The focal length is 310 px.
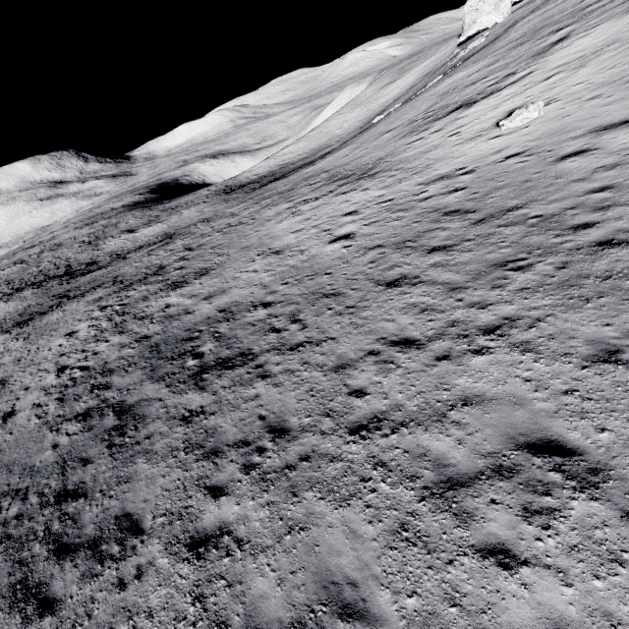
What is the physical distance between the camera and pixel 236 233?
27.1m

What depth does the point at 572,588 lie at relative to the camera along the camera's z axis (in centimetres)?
414

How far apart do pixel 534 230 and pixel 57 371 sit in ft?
75.5

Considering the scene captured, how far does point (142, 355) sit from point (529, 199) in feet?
57.4

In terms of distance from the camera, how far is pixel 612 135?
11789mm

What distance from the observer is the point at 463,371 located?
24.1ft

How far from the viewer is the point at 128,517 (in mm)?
7863

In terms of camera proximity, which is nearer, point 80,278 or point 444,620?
point 444,620

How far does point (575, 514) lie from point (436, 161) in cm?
1835

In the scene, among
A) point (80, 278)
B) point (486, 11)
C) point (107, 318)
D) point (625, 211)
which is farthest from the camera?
point (486, 11)

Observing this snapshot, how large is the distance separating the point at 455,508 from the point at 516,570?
1.05 m

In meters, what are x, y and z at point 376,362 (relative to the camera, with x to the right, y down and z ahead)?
(1.72, 1.31, 8.67)

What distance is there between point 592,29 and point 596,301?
2530 centimetres

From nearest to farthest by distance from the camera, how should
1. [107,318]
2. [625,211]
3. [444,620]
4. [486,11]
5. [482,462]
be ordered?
[444,620] → [482,462] → [625,211] → [107,318] → [486,11]

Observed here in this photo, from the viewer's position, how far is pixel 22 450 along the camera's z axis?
12164 mm

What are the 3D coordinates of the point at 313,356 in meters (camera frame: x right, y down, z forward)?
(-0.05, 1.33, 10.00)

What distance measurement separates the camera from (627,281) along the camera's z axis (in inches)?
285

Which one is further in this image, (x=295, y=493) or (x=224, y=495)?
(x=224, y=495)

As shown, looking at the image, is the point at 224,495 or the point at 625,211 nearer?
the point at 224,495

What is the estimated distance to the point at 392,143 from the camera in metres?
25.5

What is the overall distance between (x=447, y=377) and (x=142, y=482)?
28.0 ft

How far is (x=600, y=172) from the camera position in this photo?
34.8 feet

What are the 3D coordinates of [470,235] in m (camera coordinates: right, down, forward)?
(5.65, -2.87, 11.40)
